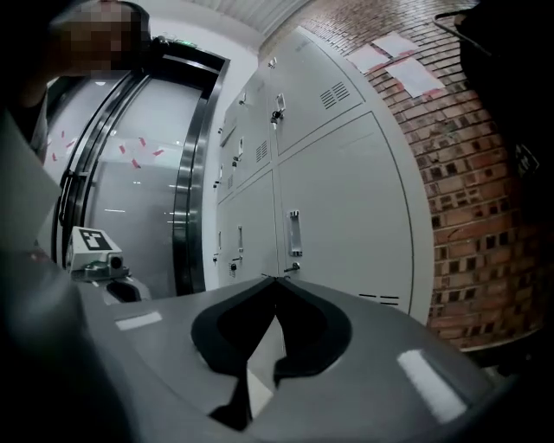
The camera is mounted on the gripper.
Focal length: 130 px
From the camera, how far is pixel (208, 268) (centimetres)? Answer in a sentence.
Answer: Seen from the camera, pixel (208, 268) lies at a depth of 76.3 centimetres.
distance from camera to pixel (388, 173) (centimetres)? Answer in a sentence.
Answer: Pixel (388, 173) has a depth from the camera of 17.5 centimetres.
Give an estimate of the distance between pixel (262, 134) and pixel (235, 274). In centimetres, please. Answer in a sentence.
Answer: A straight line from pixel (262, 134) to pixel (235, 274) would be 62.7 centimetres long.
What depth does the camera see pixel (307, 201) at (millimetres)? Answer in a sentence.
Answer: From the lens, pixel (307, 201) is about 298 millimetres away.
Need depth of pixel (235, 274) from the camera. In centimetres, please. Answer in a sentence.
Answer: Along the camera's viewing axis, pixel (235, 274) is 57.4 centimetres out.
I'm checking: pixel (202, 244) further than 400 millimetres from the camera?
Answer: yes
